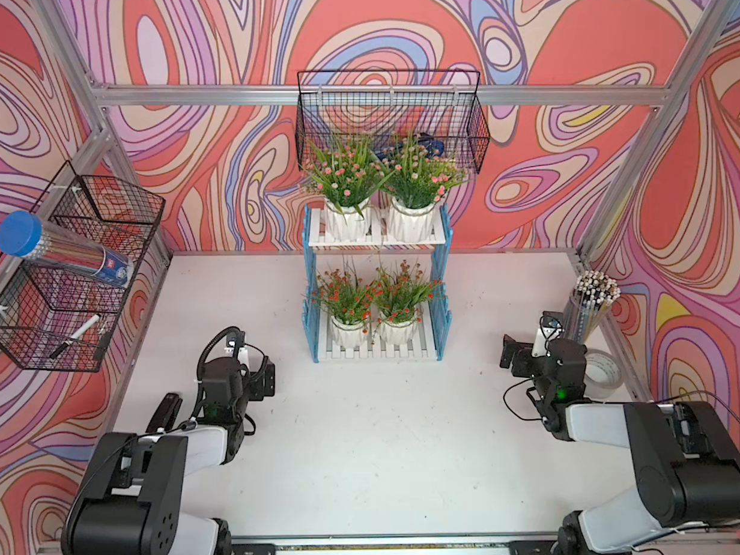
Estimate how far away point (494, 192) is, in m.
1.132
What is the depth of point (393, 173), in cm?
76.2
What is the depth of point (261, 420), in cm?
91.6
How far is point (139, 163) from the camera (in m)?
1.032
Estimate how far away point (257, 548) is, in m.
0.761
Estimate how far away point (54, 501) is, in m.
0.804
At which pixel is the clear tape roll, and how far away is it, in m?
(602, 370), 0.987 m
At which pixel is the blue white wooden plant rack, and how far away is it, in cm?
(381, 296), 92.8 cm
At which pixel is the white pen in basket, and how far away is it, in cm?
(94, 321), 76.2 cm
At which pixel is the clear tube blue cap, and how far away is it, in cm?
(21, 233), 63.8 cm
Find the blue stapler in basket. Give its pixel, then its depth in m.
(431, 145), 0.873 m
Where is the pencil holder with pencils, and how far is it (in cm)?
(594, 291), 90.0 cm
